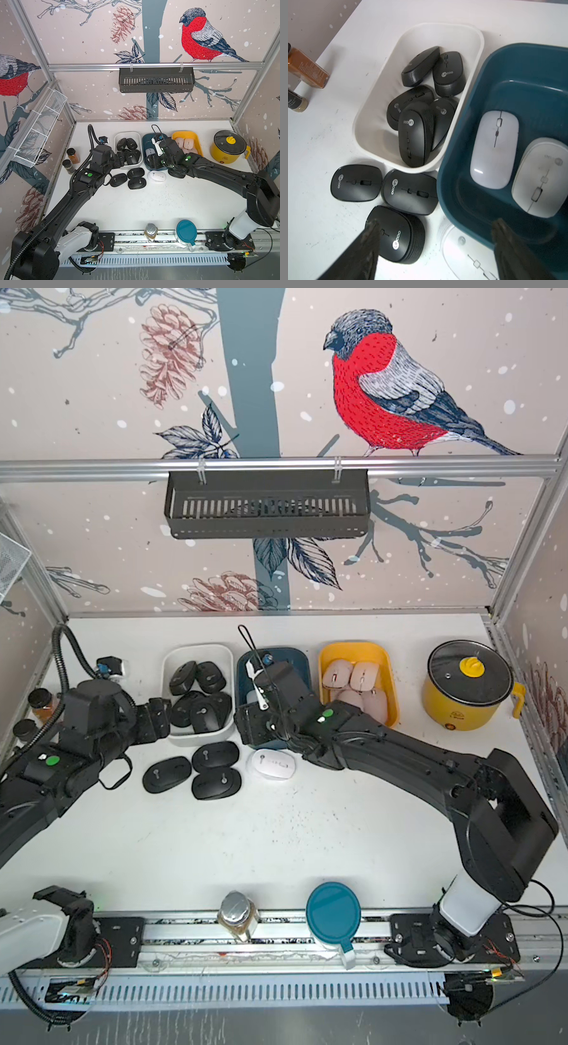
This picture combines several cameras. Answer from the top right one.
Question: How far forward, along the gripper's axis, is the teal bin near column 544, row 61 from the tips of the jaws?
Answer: 7.5 inches

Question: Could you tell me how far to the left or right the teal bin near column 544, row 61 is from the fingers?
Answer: 6.1 inches right

